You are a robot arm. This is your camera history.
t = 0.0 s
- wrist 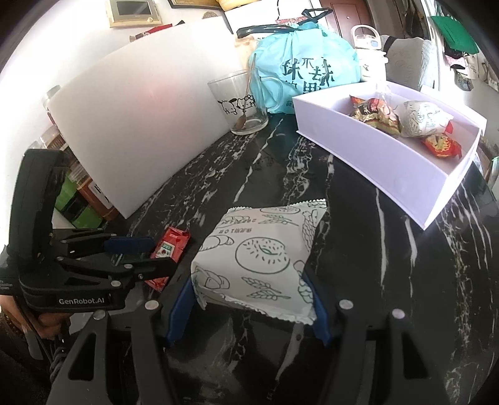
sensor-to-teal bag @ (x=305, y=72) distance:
0.221 m
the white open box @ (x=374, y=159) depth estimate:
0.146 m
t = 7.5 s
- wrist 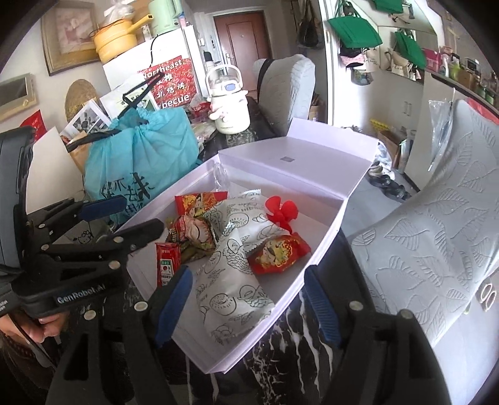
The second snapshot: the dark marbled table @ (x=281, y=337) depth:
0.167 m
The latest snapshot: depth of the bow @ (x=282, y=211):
0.233 m
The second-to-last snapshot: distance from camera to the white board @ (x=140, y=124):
0.234 m
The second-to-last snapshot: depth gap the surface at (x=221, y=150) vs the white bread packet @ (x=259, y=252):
0.211 m
